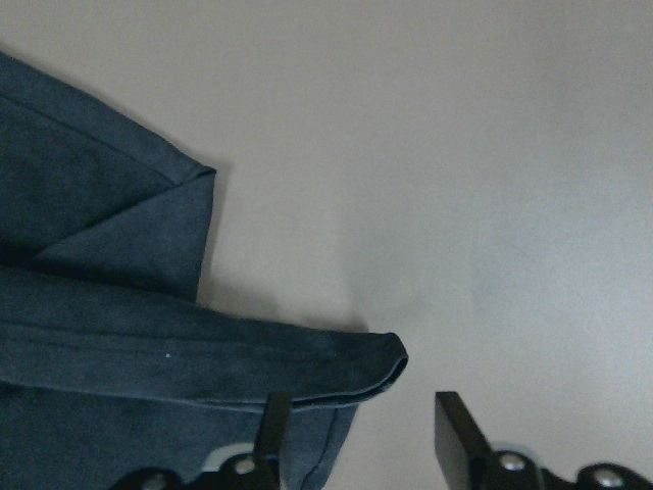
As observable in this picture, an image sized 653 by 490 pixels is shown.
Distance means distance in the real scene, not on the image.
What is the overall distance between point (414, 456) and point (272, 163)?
0.146m

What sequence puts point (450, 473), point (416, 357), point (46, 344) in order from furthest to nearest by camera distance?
point (416, 357) > point (46, 344) > point (450, 473)

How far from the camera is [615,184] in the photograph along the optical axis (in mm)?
225

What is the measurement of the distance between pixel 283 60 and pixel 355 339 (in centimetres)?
13.1

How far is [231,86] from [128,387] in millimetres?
135

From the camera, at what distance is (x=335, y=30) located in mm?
221

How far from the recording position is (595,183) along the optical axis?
0.225 m

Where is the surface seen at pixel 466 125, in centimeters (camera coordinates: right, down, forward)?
(6.6, -5.6, 22.4)

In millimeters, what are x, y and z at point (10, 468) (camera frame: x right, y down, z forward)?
(-128, 91, 189)

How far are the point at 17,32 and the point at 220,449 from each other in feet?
0.670

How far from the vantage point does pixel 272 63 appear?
21.8 cm

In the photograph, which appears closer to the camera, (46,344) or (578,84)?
(46,344)

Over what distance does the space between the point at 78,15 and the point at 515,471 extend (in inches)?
9.55

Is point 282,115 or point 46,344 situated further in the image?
point 282,115

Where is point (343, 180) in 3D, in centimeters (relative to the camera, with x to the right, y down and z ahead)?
(0.7, -2.9, 21.6)

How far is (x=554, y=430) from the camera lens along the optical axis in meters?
0.213

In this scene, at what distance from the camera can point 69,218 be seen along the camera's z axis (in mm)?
202

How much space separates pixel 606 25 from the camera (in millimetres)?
235

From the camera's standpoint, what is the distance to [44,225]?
201 mm

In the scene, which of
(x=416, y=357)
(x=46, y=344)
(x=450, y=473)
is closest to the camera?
(x=450, y=473)

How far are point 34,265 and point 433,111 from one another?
188 millimetres

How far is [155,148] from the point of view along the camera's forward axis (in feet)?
0.670
